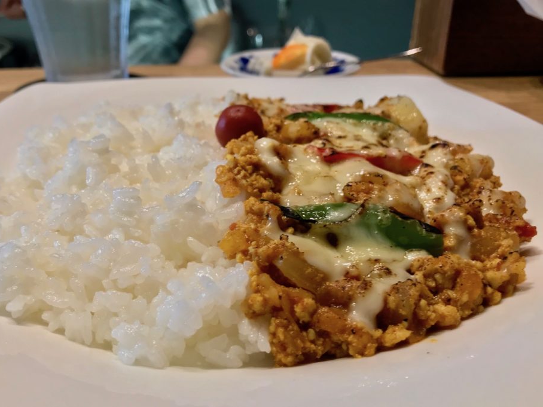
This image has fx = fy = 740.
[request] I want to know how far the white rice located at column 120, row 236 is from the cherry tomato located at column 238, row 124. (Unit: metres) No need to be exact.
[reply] Somewhere around 0.09 m.
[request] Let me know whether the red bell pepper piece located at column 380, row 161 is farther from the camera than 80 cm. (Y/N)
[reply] N.
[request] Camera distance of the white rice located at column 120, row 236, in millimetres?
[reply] It's about 319 mm away.
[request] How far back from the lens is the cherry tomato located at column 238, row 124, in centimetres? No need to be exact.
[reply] Close to 38 cm.
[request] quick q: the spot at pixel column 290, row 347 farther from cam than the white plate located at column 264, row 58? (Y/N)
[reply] N.
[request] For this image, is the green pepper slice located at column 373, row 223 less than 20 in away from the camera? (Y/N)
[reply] Y.
